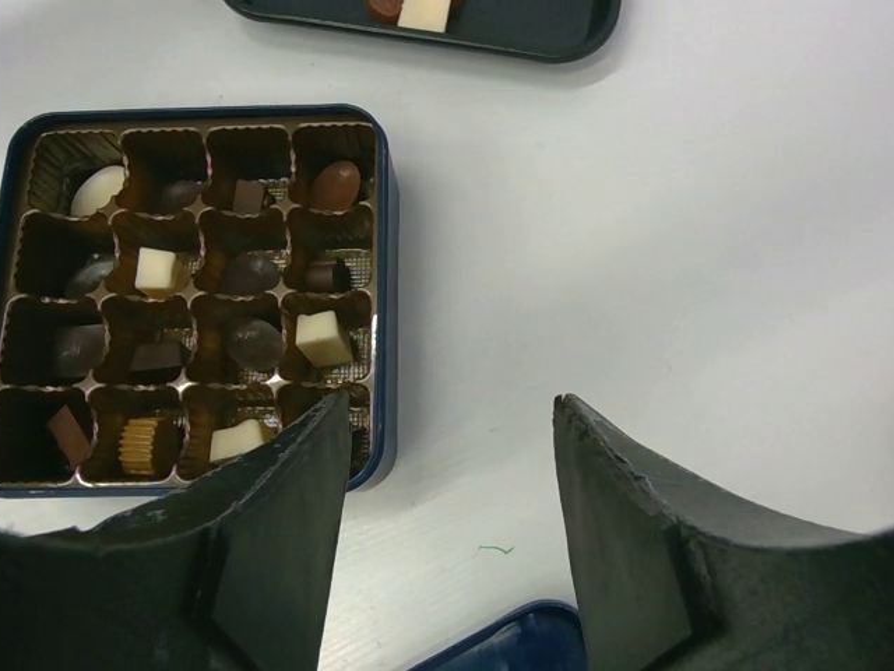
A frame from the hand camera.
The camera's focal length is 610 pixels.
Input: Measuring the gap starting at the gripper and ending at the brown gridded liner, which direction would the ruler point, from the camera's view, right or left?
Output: Left
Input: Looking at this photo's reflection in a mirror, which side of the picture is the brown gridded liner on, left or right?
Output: Right
